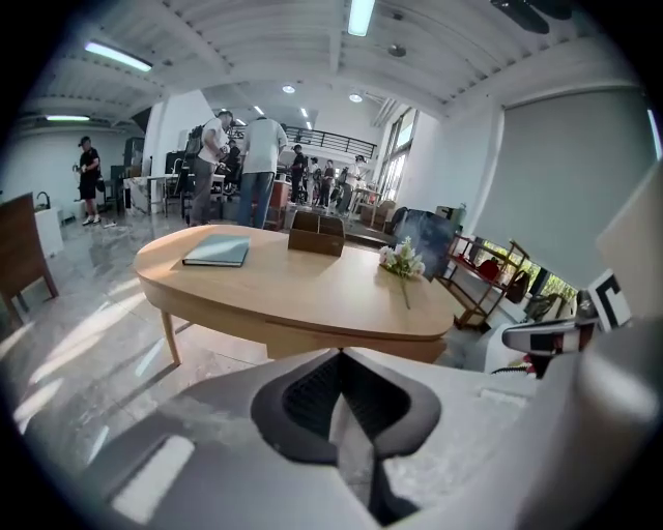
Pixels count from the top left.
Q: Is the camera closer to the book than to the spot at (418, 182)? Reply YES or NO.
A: YES
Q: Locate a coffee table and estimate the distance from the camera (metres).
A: (310, 294), 0.32m
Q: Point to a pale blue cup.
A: Not visible
